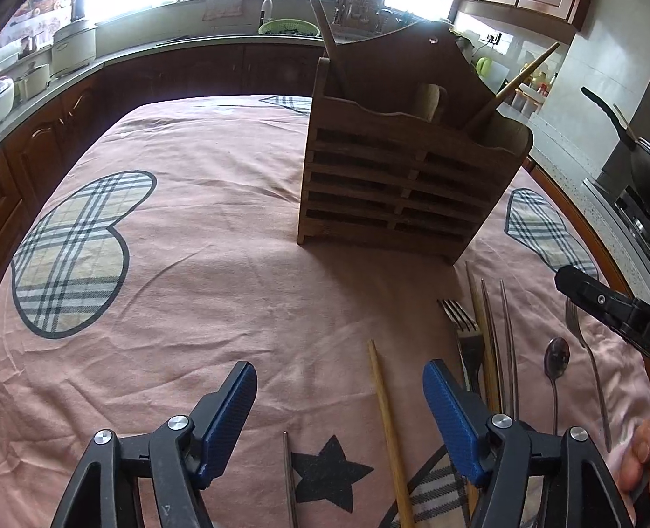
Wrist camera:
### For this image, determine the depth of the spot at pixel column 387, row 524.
0.106 m

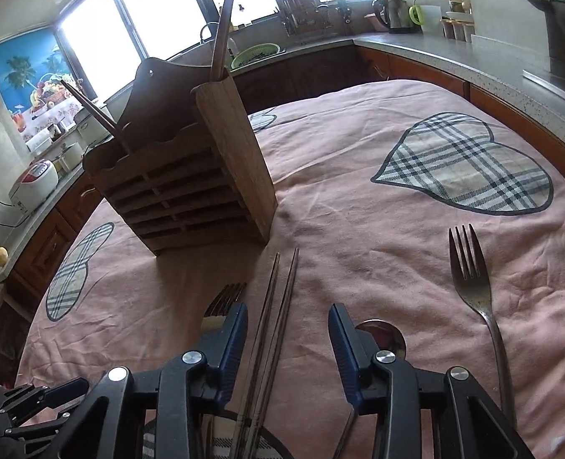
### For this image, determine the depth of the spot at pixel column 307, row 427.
0.106 m

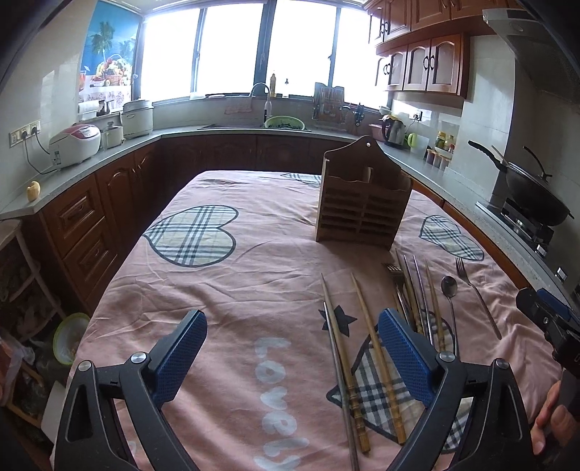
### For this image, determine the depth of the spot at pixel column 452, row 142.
1.124 m

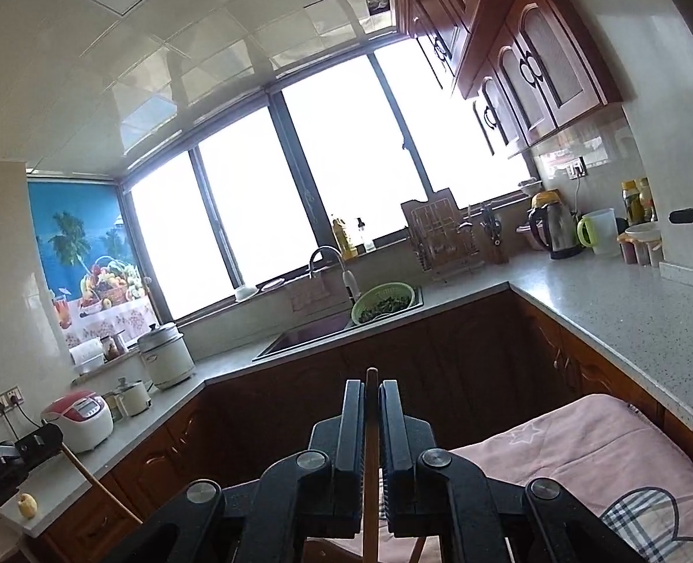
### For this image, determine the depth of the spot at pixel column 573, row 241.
1.181 m

